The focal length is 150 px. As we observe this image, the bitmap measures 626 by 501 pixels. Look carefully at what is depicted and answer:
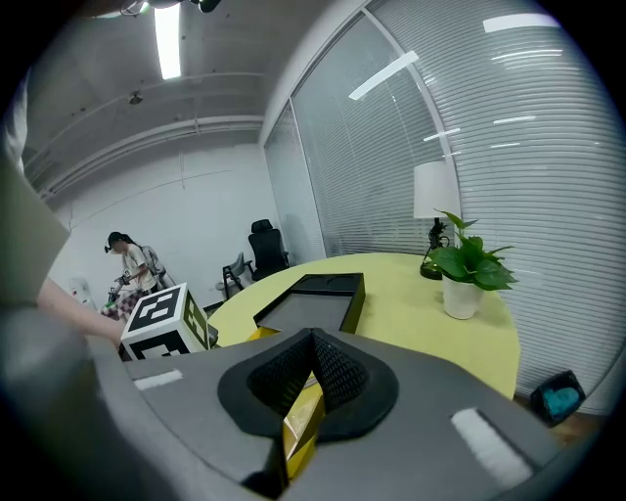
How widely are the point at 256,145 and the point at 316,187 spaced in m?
1.874

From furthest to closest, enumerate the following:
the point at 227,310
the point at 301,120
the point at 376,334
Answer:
the point at 301,120 → the point at 227,310 → the point at 376,334

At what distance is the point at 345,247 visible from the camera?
3.924 ft

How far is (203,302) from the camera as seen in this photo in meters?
2.011

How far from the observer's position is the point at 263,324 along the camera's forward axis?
0.985ft

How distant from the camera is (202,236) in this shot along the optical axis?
77.23 inches

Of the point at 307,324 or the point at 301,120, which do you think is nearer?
the point at 307,324

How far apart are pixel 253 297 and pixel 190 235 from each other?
211.3 centimetres

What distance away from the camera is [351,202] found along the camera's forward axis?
1005 millimetres

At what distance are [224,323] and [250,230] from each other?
6.837ft

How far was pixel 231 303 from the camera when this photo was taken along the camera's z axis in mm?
568

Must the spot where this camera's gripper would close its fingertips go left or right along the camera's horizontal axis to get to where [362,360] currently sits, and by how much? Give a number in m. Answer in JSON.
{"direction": "right", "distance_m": 0.035}

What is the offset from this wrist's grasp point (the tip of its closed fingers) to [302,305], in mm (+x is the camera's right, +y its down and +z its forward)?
(-19, 80, 245)

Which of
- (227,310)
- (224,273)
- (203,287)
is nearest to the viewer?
(227,310)

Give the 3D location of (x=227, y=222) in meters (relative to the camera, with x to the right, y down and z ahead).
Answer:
(-1.354, -0.463, 2.115)

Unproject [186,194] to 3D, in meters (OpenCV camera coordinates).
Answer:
(-1.949, -0.888, 1.769)

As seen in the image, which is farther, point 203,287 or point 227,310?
point 203,287

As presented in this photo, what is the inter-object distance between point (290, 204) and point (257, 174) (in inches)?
40.35

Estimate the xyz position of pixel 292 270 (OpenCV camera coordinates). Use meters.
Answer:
(-0.121, 0.111, 0.867)

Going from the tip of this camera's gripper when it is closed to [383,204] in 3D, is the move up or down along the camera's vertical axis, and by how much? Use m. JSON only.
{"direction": "up", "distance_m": 0.331}

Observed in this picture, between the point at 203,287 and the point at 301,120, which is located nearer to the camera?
the point at 301,120

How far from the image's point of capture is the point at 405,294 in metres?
0.394

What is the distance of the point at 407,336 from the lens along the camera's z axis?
0.824 feet

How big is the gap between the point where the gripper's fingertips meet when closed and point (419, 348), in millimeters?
263

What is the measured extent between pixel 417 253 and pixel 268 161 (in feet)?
7.693

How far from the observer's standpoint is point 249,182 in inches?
86.70

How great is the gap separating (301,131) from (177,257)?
2.407 metres
